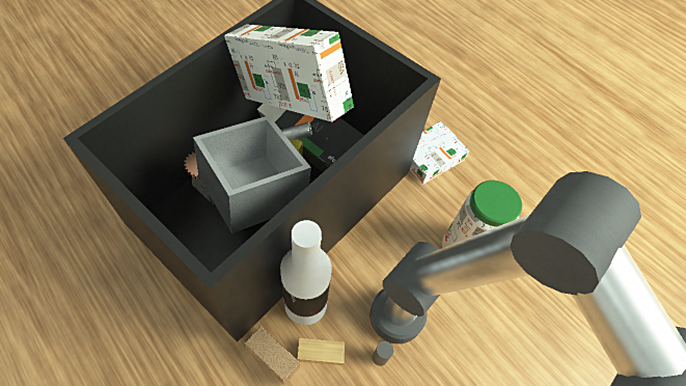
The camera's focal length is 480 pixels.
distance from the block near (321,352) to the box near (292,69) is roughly 14.3 inches
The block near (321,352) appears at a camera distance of 24.7 inches.
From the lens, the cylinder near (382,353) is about 23.7 inches away.
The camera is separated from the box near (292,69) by 21.9 inches.
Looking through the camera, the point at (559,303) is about 27.7 inches away.
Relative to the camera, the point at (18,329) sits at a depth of 24.5 inches.
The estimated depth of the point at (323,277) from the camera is 21.2 inches.
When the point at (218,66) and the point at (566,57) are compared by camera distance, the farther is the point at (566,57).
